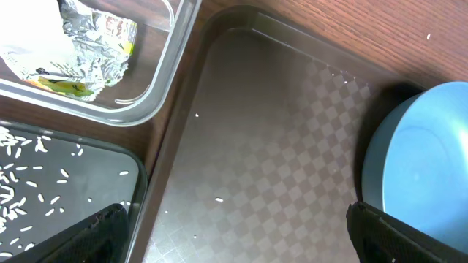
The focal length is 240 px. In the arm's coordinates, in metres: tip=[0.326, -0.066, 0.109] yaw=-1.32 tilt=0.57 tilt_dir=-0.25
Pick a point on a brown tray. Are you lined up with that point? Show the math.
Brown tray: pixel (273, 123)
Spot straight below the gripper: (194, 175)
Error right in the image ≈ 0.074 m
Error up in the image ≈ 0.046 m
Image right, in the arm's axes = (cos(yaw), sin(yaw)) = (cos(-1.32), sin(-1.32)) = (0.248, -0.969)
Image up, in the arm's axes = (-sin(yaw), cos(yaw)) = (0.969, 0.248)
Move = error right * image right + error up * image up = 0.074 * (0.248, -0.969) + 0.046 * (0.969, 0.248) = (0.063, -0.060) m
Goal = tip + move = (0.326, -0.066) + (0.063, -0.060) = (0.389, -0.126) m
Distance to move = sqrt(0.063^2 + (-0.060)^2) = 0.087 m
Lined up (within 0.02 m)? 0.087 >= 0.02, so no
